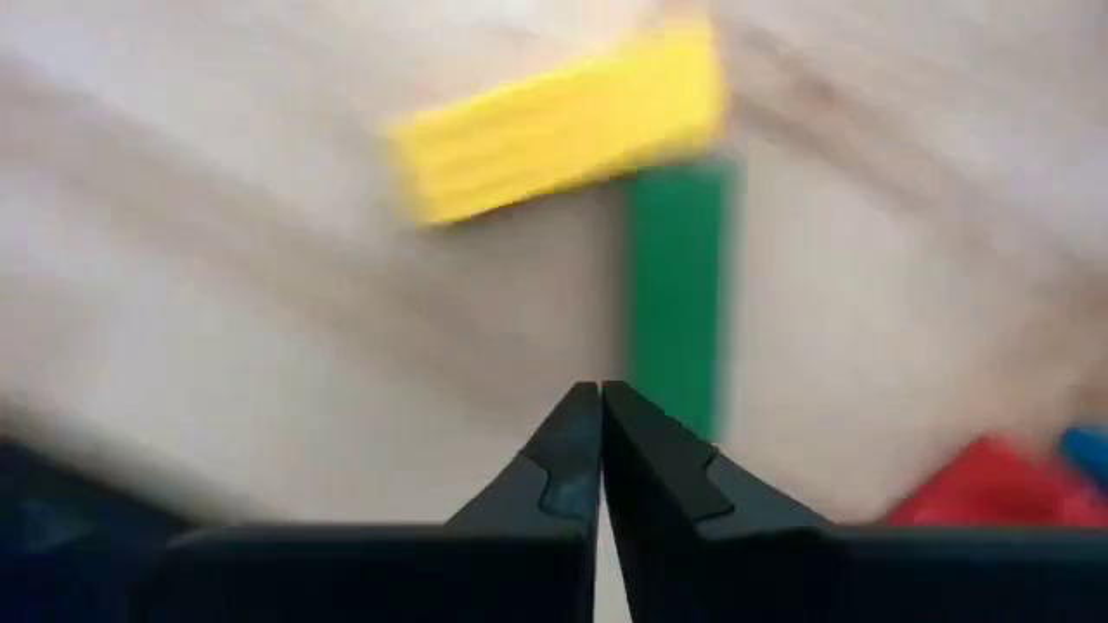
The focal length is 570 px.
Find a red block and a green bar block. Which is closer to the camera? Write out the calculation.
Red block: pixel (994, 487), depth: about 15.4 cm
Green bar block: pixel (679, 192), depth: about 12.5 cm
Comparison: 12.5 < 15.4
Closer to the camera: green bar block
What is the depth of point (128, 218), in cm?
13.4
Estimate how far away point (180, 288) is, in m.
0.14
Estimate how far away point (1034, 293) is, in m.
0.15
